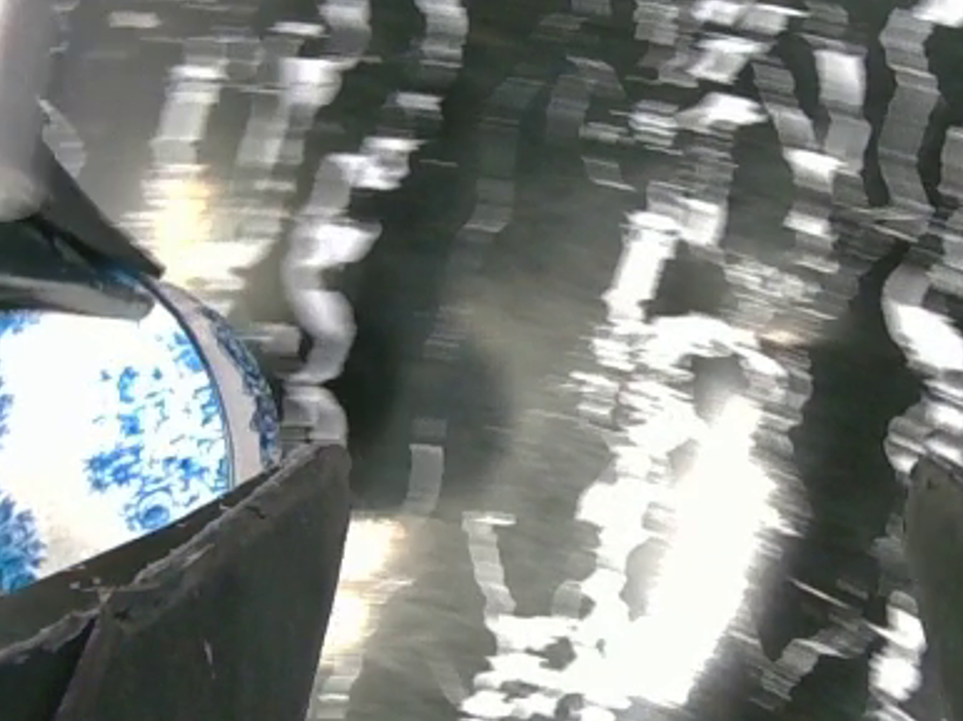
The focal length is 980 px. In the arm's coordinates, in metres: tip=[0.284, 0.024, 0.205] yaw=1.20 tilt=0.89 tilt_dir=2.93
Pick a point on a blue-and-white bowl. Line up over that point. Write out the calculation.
Blue-and-white bowl: at (96, 427)
Going straight down, the gripper lands at: (734, 409)
Offset right in the picture ≈ -0.193 m
Offset up in the picture ≈ -0.002 m
Picture right, in the arm's axes = (cos(yaw), sin(yaw)) = (cos(1.20), sin(1.20)) = (0.362, 0.932)
Picture up, in the arm's axes = (-sin(yaw), cos(yaw)) = (-0.932, 0.362)
Move = offset right × picture right + offset up × picture up = -0.193 × (0.362, 0.932) + (-0.002) × (-0.932, 0.362) = (-0.068, -0.181) m
New position = tip + move = (0.284, 0.024) + (-0.068, -0.181) = (0.216, -0.157) m
Distance to move = √((-0.068)² + (-0.181)²) = 0.193 m
Already lined up (within 0.02 m)? 0.193 ≥ 0.02, so no
